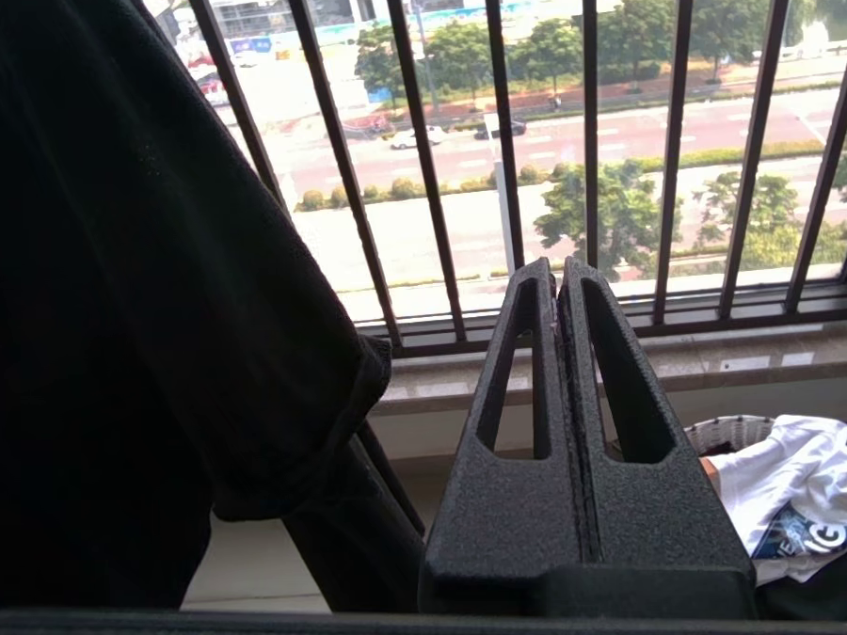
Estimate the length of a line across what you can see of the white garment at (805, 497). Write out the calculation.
True span ≈ 21.3 cm
Endpoints: (773, 423), (832, 559)
Span in pixels = sqrt((832 - 773)^2 + (559 - 423)^2) = 148 px
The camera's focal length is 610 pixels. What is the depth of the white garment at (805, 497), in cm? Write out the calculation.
Distance from the camera = focal length * true span / span in pixels = 610 * 21.3 / 148 = 87.8 cm
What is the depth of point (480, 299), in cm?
122.2
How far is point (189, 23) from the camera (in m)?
0.876
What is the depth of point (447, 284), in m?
1.157
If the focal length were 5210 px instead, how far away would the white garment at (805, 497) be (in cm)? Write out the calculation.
Distance from the camera = focal length * true span / span in pixels = 5210 * 21.3 / 148 = 749.8 cm
